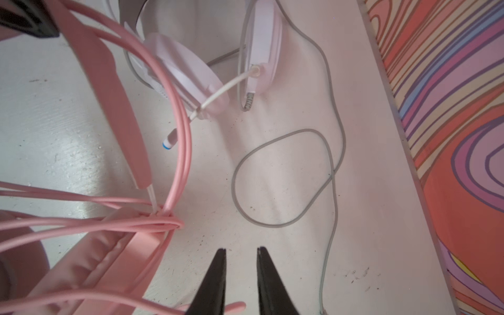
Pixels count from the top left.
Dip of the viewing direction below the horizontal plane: 75°
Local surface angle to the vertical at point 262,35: 77°
